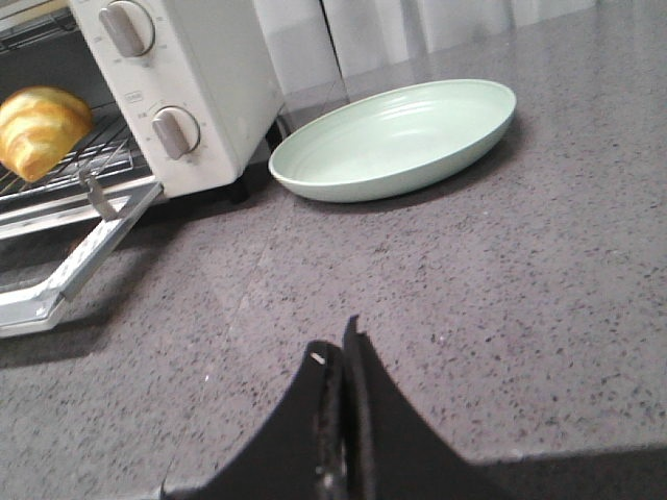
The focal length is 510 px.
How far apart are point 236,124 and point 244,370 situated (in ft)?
0.773

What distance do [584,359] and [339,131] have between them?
337 millimetres

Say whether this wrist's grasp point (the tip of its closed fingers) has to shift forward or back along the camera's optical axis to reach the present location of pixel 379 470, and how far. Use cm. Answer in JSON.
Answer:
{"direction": "back", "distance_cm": 5.0}

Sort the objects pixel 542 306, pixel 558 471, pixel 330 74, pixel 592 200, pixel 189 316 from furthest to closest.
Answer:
pixel 330 74 → pixel 189 316 → pixel 592 200 → pixel 542 306 → pixel 558 471

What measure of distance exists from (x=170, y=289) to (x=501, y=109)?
274 millimetres

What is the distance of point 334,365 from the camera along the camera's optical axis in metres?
0.098

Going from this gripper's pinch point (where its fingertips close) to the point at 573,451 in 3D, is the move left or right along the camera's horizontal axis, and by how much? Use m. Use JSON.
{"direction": "right", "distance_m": 0.076}

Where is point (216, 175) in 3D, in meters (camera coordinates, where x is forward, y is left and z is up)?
(0.404, 0.090, 0.049)

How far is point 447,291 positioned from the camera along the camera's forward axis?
25.6 cm

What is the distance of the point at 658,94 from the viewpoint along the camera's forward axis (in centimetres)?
37.9

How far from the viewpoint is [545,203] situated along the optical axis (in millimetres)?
298

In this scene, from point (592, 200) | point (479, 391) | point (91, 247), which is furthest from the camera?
point (91, 247)

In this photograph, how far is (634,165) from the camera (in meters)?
0.305

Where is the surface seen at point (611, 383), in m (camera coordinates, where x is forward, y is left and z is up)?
(0.184, -0.100, -0.052)

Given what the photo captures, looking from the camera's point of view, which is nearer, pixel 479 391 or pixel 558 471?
pixel 558 471

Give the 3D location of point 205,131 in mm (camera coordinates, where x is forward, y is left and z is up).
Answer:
(387, 94, 80)

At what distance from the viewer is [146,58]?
362 millimetres

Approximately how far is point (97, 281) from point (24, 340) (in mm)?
64

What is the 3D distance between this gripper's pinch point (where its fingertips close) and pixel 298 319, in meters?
0.158

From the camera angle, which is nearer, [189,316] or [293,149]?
[189,316]

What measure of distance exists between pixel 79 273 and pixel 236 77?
0.708 ft

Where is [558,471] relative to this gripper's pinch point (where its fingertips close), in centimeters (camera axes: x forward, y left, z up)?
(5.1, -7.1, -4.4)

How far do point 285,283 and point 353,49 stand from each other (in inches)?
19.91

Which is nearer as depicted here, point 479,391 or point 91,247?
point 479,391

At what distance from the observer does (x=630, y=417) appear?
0.171 meters

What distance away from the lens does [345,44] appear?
0.715m

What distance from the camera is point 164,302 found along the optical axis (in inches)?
13.01
